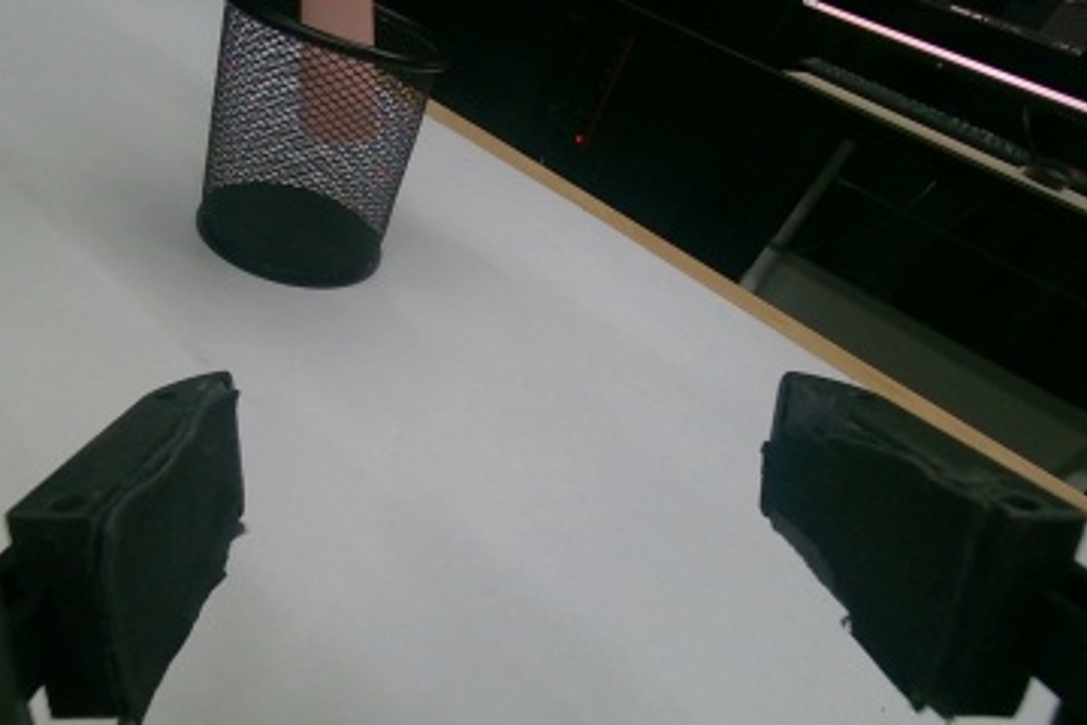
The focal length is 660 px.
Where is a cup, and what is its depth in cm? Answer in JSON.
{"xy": [312, 155], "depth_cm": 24.3}
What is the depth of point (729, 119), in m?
1.587
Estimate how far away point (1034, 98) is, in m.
1.236
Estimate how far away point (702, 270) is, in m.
0.511
